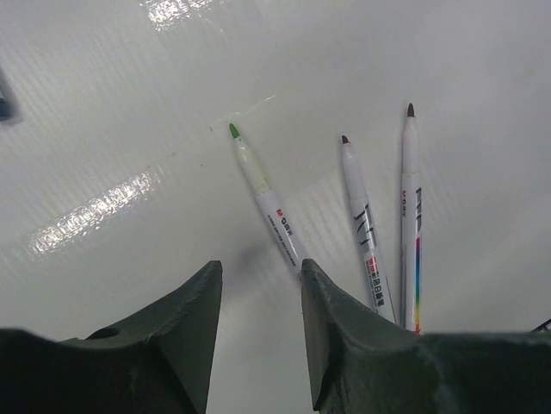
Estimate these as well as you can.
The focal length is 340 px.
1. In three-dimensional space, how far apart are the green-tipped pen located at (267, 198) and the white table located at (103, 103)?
8.7 centimetres
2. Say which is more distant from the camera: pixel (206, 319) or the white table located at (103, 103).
The white table located at (103, 103) is further.
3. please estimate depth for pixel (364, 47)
The depth is 16.8 centimetres.
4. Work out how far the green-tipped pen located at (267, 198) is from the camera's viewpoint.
Depth: 17.0 centimetres.
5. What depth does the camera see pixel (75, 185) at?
It's roughly 15.4 centimetres from the lens.
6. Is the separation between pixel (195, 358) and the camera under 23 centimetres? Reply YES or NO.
YES
